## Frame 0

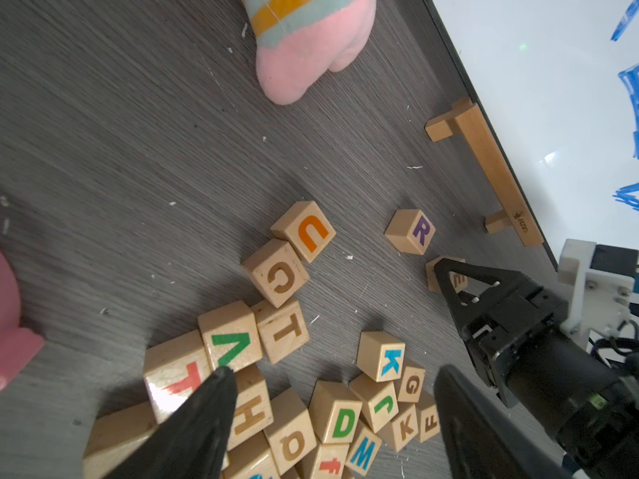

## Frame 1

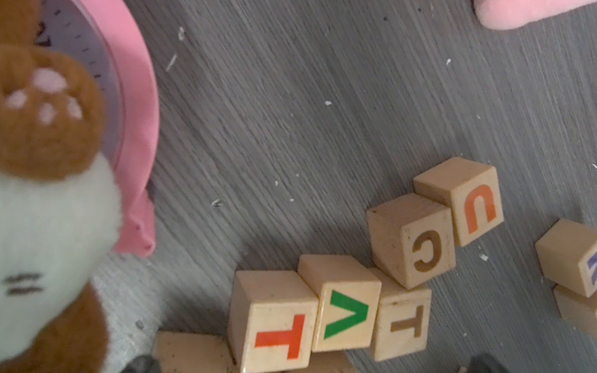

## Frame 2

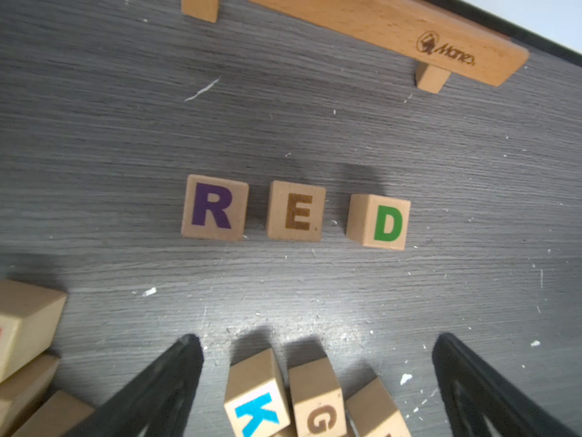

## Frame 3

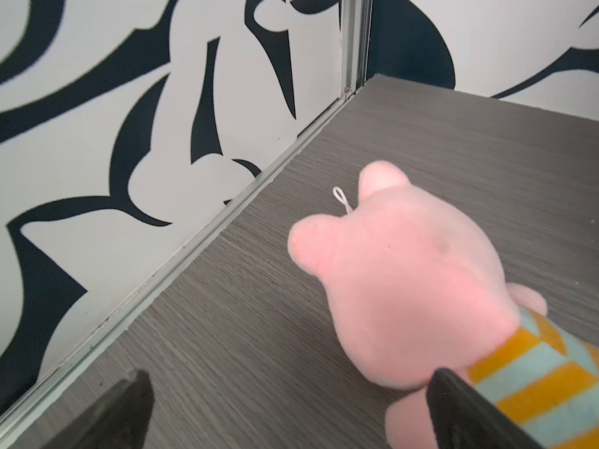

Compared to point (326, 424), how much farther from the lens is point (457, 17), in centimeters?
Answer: 22.0 centimetres
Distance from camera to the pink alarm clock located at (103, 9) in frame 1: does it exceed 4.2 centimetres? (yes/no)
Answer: Yes
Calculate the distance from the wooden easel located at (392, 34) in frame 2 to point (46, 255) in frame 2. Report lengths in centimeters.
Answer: 21.1 centimetres
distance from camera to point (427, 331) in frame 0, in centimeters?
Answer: 29.5 centimetres
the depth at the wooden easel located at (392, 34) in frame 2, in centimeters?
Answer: 11.6 centimetres
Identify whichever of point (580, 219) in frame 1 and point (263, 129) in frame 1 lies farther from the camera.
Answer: Point (580, 219) in frame 1
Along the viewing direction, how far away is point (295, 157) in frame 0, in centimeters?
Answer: 20.4 centimetres
